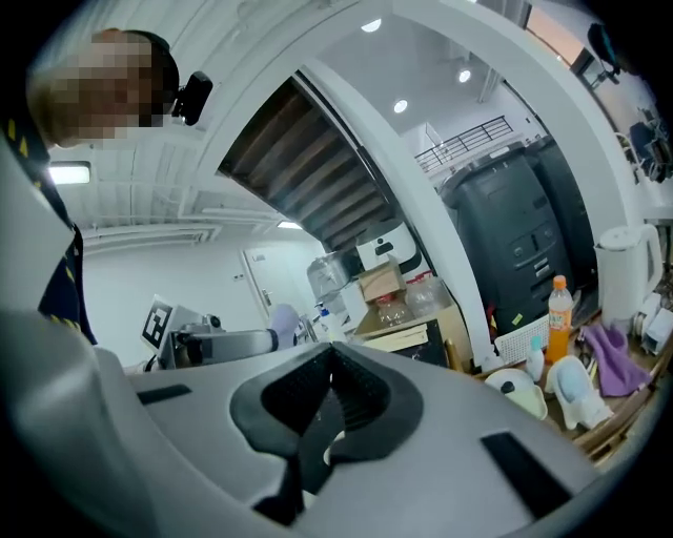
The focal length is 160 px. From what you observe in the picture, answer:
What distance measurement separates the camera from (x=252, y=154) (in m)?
1.440

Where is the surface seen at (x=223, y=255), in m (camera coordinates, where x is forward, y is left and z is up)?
(2.494, 2.008, 0.176)

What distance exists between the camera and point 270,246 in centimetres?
344.5

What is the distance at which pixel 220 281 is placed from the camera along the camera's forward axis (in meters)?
2.305

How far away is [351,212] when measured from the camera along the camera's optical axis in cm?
240.9

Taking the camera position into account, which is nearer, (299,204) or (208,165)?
(208,165)

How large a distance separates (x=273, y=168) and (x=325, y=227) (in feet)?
4.062

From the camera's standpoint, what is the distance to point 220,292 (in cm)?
223.8

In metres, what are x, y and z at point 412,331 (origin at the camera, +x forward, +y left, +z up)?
(0.440, -0.235, -0.202)

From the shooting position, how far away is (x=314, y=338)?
652 millimetres

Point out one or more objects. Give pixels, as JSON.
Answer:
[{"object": "white basket", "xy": [523, 344]}, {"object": "orange bottle", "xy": [557, 308]}, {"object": "low wooden shelf", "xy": [609, 434]}, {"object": "purple cloth", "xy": [615, 356]}]

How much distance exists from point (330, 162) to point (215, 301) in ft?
8.515

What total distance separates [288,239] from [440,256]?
148.65 inches

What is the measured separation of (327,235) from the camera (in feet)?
8.881

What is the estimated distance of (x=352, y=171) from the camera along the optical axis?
5.992 feet

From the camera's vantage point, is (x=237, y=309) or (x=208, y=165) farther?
(x=237, y=309)

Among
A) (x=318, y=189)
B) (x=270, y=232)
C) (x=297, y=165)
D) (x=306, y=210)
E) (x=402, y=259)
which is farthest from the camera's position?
(x=270, y=232)

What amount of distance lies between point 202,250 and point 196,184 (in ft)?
4.304
